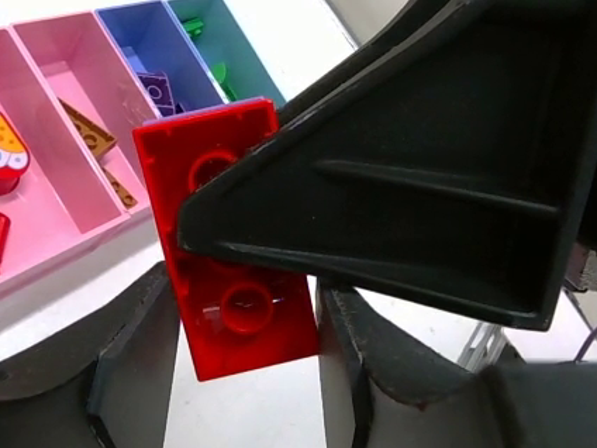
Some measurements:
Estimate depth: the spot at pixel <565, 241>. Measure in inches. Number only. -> 4.3
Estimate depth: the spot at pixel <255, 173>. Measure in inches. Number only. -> 4.7
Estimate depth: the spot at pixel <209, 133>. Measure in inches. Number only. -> 5.0
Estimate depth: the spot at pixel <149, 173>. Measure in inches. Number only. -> 5.0
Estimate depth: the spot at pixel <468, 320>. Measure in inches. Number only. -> 28.3
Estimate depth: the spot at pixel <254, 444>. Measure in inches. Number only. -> 18.4
